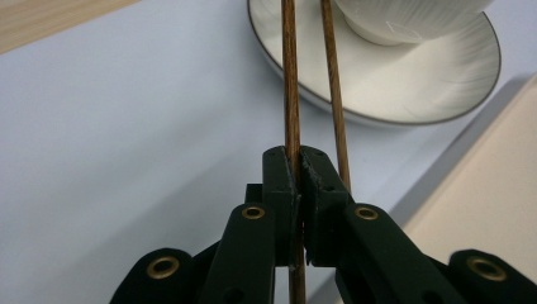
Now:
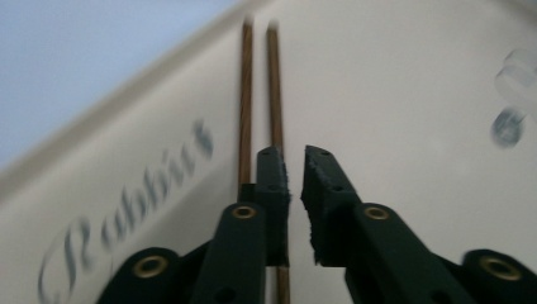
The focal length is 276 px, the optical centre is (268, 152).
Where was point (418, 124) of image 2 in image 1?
out of view
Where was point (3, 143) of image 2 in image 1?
out of view
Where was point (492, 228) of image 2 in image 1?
out of view
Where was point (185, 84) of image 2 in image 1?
hidden
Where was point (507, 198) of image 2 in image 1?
out of view
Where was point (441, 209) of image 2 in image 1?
out of view
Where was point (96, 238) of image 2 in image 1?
out of view
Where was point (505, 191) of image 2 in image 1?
out of view
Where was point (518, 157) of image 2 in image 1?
out of view
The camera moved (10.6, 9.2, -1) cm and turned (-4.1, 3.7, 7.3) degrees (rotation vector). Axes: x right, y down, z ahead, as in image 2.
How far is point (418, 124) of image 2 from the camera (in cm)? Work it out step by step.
Same point in image 1: out of view, so can't triangulate
Estimated depth ≈ 17.4 cm
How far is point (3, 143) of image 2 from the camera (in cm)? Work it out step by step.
Same point in image 1: out of view, so can't triangulate
Estimated depth ≈ 14.1 cm
